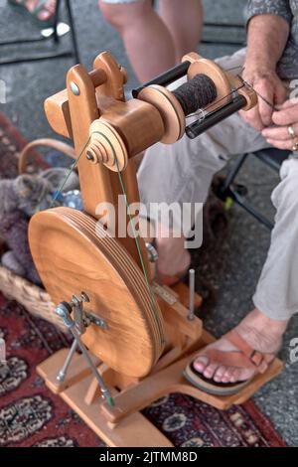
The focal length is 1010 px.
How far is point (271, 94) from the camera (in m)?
2.283
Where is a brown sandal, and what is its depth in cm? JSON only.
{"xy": [229, 361], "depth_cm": 246.9}
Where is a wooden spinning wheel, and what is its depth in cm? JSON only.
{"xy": [118, 261], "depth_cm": 196.9}
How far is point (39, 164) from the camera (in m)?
3.148
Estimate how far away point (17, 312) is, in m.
2.720
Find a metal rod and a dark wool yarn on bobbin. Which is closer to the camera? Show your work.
Metal rod: pixel (92, 366), depth ≈ 223.9 cm
Dark wool yarn on bobbin: pixel (196, 93), depth ≈ 189.9 cm
Depths: 189.9 < 223.9
Closer to the camera: dark wool yarn on bobbin
